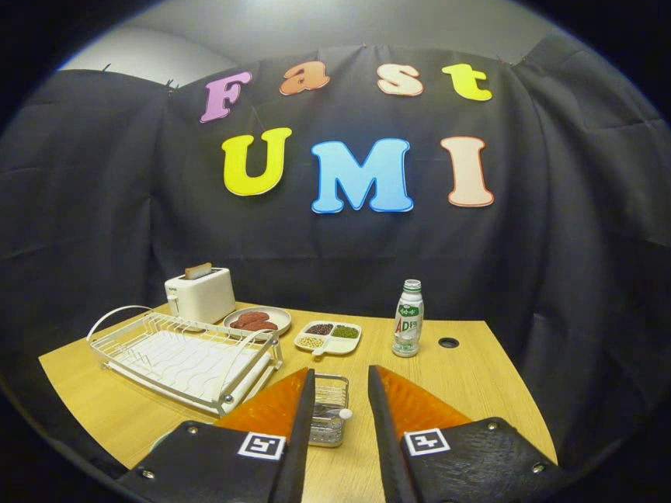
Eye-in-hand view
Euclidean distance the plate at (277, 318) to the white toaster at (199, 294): 250 mm
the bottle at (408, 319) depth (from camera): 496 mm
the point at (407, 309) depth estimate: 495 mm
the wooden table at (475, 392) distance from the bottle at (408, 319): 227 mm
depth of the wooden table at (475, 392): 344 mm
